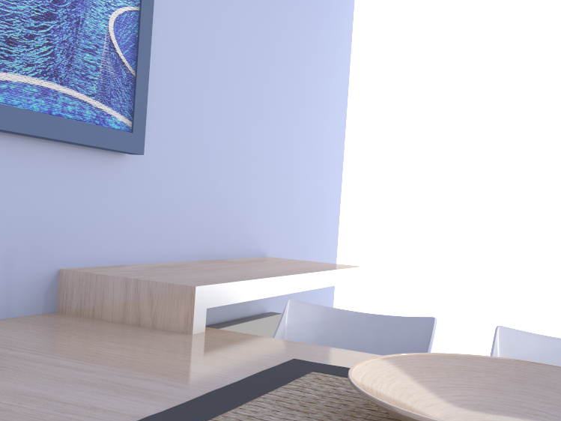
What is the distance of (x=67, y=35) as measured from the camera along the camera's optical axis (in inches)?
69.4

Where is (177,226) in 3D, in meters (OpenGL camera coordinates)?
(-0.37, -0.06, -2.38)

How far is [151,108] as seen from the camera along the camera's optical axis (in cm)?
221

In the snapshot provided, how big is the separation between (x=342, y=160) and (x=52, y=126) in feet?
7.55

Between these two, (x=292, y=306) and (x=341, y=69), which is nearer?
(x=292, y=306)

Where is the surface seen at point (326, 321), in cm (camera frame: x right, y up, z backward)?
(13, -32, -193)

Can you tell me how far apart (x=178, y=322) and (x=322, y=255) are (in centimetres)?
200

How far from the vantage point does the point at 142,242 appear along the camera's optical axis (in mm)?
2212

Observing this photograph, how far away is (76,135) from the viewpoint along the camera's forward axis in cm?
181

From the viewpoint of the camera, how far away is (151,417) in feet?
3.22

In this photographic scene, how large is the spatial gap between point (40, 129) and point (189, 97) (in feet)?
2.60

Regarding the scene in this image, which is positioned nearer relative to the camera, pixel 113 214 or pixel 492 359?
pixel 492 359

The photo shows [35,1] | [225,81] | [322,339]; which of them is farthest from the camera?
[225,81]

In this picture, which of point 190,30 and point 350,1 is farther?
point 350,1

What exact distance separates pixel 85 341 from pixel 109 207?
634 millimetres

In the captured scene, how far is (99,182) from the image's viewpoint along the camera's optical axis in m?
2.01

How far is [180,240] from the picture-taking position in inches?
94.9

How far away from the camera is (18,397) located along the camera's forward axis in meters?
1.05

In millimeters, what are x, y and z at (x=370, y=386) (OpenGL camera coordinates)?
(136, -268, -1006)

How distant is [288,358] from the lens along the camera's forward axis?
1474mm

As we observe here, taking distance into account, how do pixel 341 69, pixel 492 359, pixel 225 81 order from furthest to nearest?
pixel 341 69
pixel 225 81
pixel 492 359

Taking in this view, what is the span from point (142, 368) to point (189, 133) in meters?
1.28

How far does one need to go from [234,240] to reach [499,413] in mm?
1781
